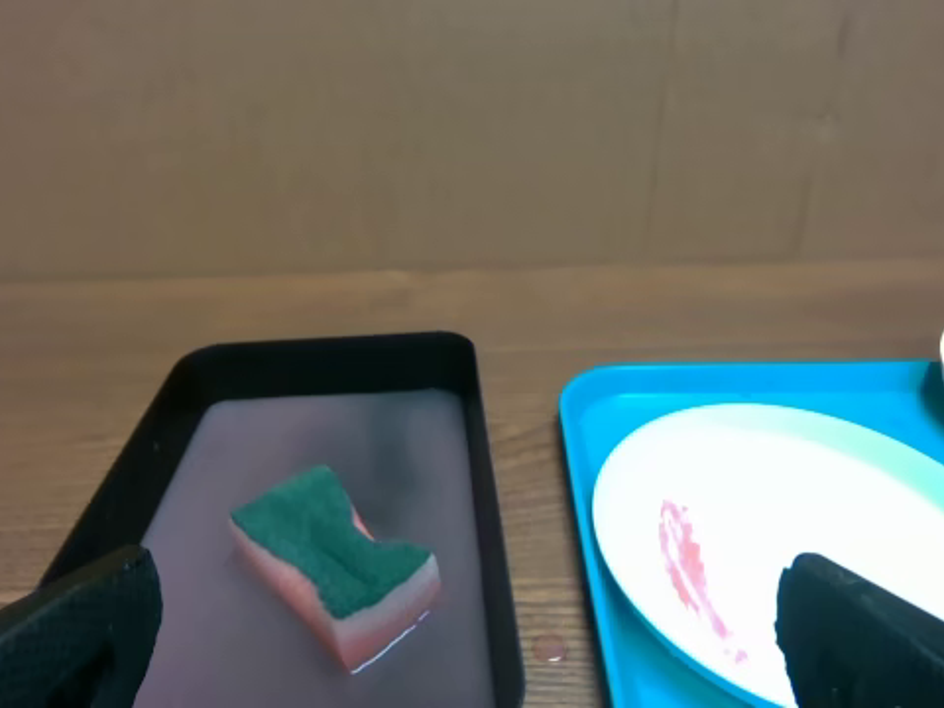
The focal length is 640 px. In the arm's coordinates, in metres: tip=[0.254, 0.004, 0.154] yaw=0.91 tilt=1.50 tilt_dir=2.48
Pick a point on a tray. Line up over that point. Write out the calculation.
Tray: at (583, 463)
Going straight down, the gripper lands: below the image
Error right in the image ≈ 0.062 m
Error up in the image ≈ 0.218 m
Image right, in the arm's axes = (cos(yaw), sin(yaw)) = (cos(0.91), sin(0.91)) = (0.614, 0.790)
Image up, in the arm's axes = (-sin(yaw), cos(yaw)) = (-0.790, 0.614)
Move = error right × image right + error up × image up = 0.062 × (0.614, 0.790) + 0.218 × (-0.790, 0.614) = (-0.134, 0.183) m
Goal = tip + move = (0.254, 0.004) + (-0.134, 0.183) = (0.120, 0.187) m
Length of the move = √((-0.134)² + 0.183²) = 0.227 m
Lined up before the move (within 0.02 m)? 0.227 ≥ 0.02, so no
